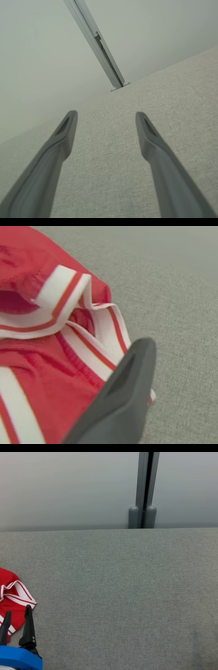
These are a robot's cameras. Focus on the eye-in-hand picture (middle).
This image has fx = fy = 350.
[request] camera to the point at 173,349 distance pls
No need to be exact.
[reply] Around 0.29 meters.
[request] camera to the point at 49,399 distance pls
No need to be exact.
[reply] Around 0.20 meters.
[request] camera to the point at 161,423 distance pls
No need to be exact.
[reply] Around 0.23 meters.
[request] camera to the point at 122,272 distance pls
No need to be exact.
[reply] Around 0.37 meters.
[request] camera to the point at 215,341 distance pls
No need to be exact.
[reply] Around 0.30 meters.
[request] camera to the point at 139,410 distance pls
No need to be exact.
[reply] Around 0.09 meters.
